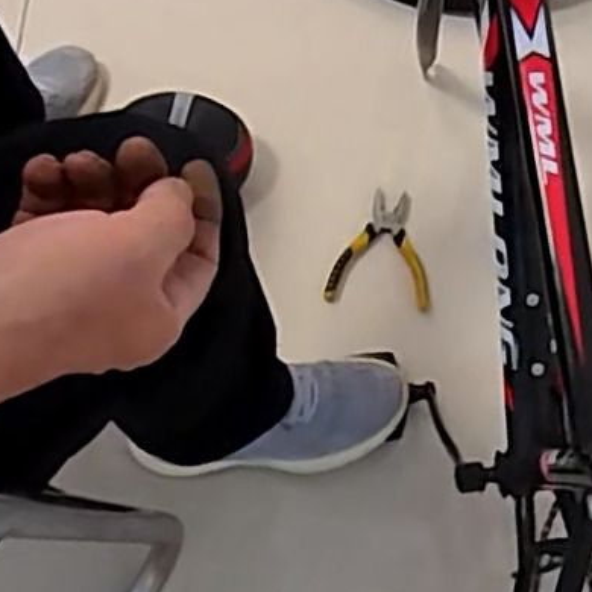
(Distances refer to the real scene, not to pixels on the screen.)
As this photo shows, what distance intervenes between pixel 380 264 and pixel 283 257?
116 millimetres

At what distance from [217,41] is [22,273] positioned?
104.0 centimetres

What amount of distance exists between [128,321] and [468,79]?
0.948 m

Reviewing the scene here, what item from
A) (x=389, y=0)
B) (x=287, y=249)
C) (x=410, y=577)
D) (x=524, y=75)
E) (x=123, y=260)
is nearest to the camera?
(x=123, y=260)

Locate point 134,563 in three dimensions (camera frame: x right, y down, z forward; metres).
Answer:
(-0.158, 0.265, 0.979)

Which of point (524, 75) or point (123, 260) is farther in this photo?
point (524, 75)

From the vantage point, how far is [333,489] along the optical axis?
1027 mm

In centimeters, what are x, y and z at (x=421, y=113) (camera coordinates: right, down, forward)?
(16.6, -24.2, 124.4)

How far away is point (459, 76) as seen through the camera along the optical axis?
3.989 ft

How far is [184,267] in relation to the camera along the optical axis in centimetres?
40.9

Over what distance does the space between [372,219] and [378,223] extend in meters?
0.011

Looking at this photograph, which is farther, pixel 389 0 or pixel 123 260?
pixel 389 0

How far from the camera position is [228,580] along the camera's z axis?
0.986 m

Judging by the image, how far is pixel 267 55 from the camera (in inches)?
51.45

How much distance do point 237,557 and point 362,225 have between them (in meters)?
0.398

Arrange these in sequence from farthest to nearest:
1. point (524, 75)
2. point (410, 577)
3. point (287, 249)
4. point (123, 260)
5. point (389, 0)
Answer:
1. point (389, 0)
2. point (287, 249)
3. point (410, 577)
4. point (524, 75)
5. point (123, 260)

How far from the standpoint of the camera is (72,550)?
38.95 inches

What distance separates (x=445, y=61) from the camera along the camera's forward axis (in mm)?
1214

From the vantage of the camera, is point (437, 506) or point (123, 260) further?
point (437, 506)

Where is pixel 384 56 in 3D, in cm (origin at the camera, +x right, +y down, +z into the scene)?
(11.9, -32.1, 126.0)

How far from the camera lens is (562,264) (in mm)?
688

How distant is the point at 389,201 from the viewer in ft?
3.714

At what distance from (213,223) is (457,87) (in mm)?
859
